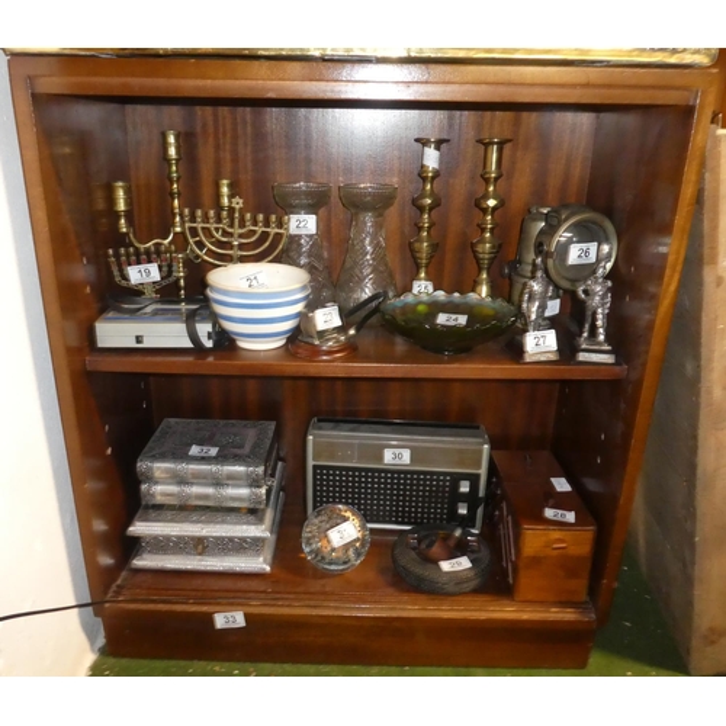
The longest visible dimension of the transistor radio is 0.28 m.
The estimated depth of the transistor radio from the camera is 1.43 m.
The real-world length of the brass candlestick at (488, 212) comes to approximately 0.24 m.
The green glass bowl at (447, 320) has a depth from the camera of 1.28 m.
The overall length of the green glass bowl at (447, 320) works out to 0.19 m.
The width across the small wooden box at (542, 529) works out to 0.14 m.
